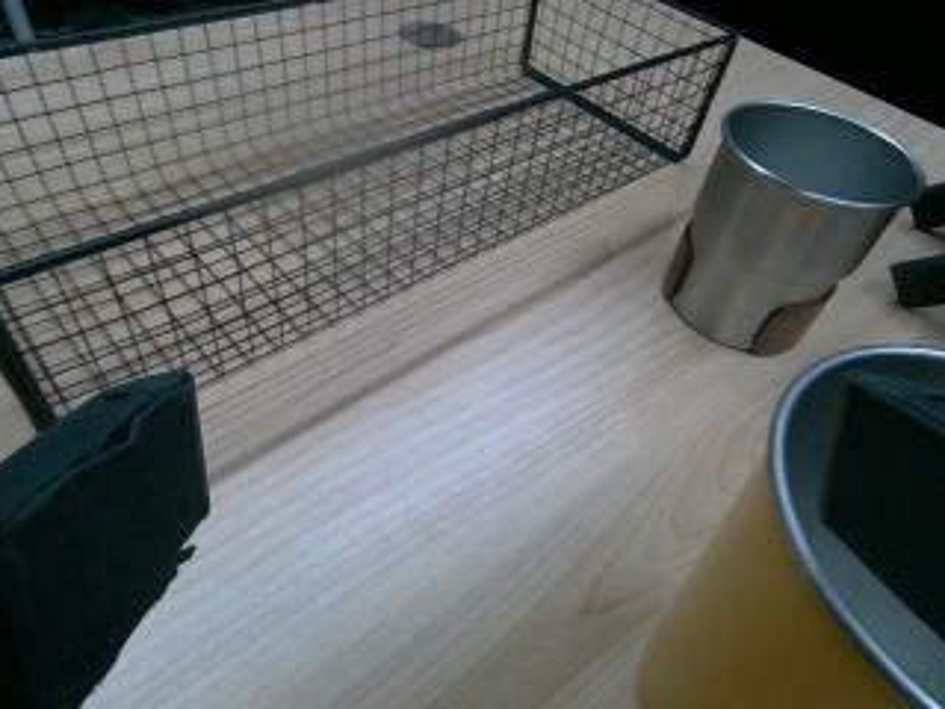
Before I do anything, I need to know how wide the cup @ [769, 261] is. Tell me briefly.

2.6 inches

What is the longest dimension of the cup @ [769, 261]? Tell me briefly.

It measures roughly 4.2 inches.

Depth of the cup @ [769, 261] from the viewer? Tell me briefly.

About 10.0 inches.

